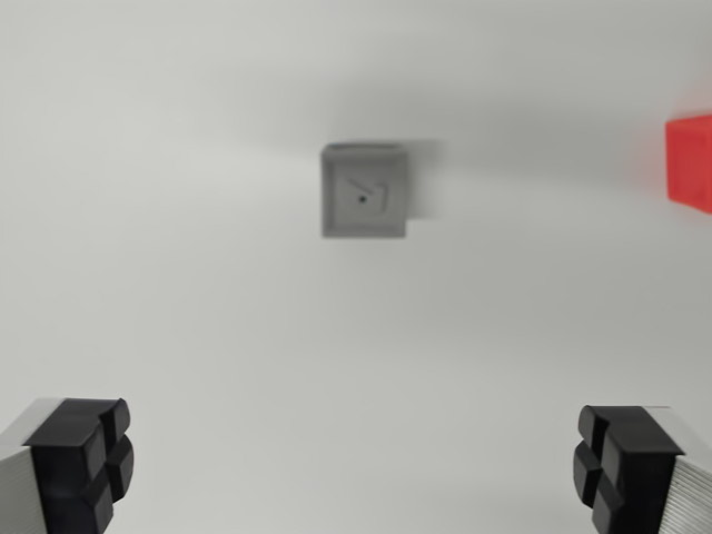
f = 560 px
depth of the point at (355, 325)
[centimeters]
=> 43.4 centimeters
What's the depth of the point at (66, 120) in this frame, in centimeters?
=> 39.3 centimeters
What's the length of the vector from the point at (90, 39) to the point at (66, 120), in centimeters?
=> 5.8 centimeters
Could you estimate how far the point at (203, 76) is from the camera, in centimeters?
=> 38.5 centimeters
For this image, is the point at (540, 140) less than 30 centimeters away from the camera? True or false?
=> False
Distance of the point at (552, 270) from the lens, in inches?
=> 16.5 inches
